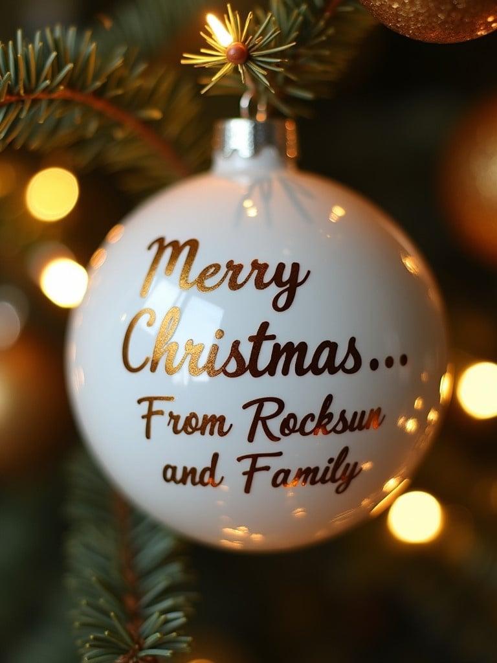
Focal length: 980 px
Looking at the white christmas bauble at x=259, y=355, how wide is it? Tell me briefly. Probably around 7.7 centimetres.
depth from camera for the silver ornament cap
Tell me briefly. The silver ornament cap sits about 21.2 centimetres away.
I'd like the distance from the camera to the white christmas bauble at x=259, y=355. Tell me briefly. Close to 19.2 centimetres.
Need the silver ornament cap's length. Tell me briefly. I make the silver ornament cap about 1.8 centimetres.
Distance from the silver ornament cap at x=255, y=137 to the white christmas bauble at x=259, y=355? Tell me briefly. It's about 5.1 centimetres.
